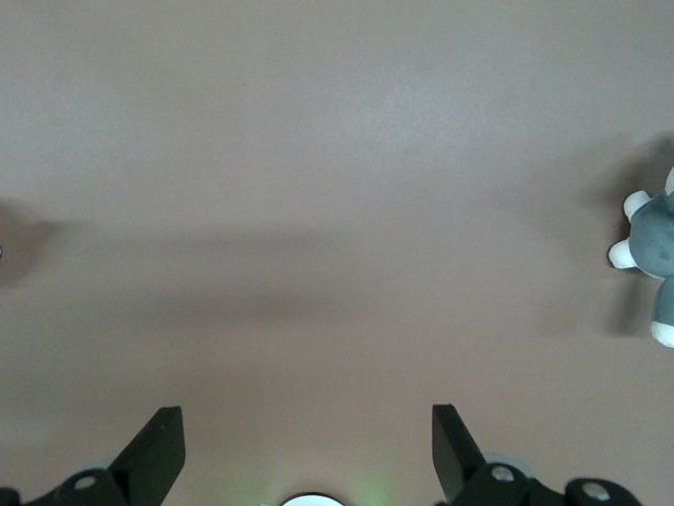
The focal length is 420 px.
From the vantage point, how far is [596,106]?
0.569 metres

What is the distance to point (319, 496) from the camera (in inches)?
27.23

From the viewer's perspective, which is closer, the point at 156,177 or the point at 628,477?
the point at 156,177

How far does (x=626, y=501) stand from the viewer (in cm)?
9.2

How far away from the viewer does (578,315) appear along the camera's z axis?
627 millimetres

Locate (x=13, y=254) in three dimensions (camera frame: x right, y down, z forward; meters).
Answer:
(-0.486, 0.002, 0.627)

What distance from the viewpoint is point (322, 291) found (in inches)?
24.71

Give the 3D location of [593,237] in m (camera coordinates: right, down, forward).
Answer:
(0.370, -0.023, 0.604)

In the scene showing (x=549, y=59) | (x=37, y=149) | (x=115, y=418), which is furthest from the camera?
(x=115, y=418)

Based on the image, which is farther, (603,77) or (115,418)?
(115,418)

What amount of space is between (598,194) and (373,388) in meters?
0.433

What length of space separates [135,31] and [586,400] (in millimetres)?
851

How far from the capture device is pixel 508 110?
57.3 centimetres

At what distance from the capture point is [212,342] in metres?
0.647

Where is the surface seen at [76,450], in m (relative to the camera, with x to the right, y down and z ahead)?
(-0.431, 0.329, 0.689)

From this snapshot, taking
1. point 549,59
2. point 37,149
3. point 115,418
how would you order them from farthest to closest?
point 115,418
point 37,149
point 549,59

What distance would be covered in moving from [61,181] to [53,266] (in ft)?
0.424

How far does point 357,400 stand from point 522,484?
23.16 inches

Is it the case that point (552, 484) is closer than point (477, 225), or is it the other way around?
point (477, 225)

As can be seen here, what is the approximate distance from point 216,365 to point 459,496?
0.609 metres

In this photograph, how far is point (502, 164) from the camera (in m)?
0.587

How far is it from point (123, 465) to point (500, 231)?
0.579 metres

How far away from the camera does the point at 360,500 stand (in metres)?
0.696
